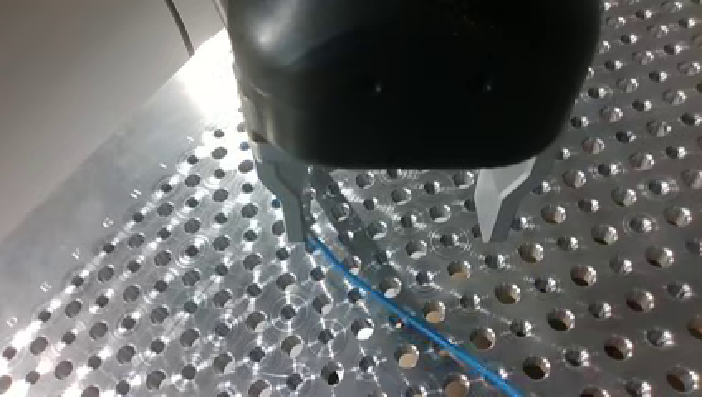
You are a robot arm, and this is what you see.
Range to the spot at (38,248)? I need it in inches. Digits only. 10.0
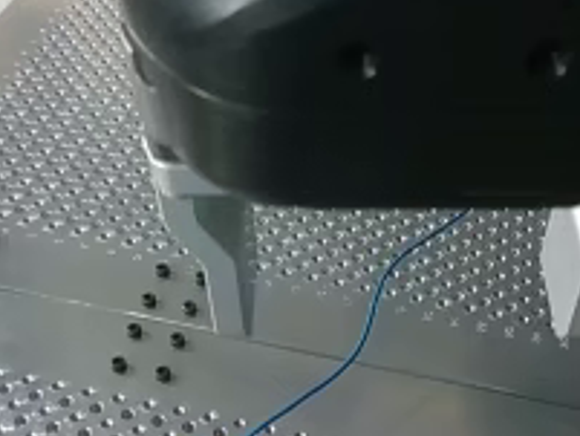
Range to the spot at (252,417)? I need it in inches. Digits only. 21.9
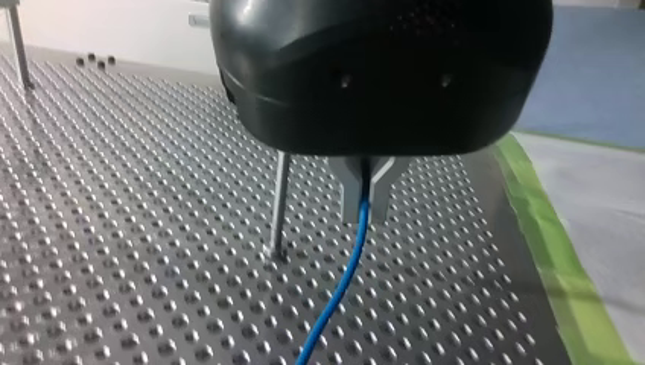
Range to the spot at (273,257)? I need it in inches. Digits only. 12.8
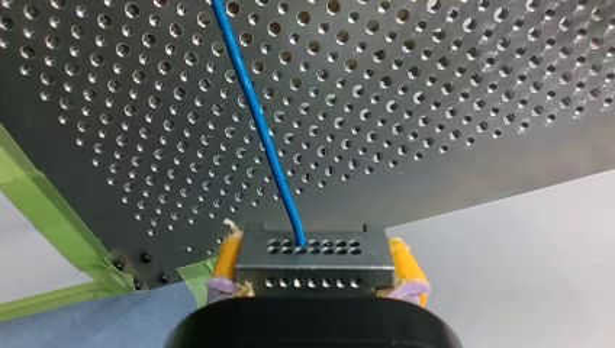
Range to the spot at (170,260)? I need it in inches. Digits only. 16.3
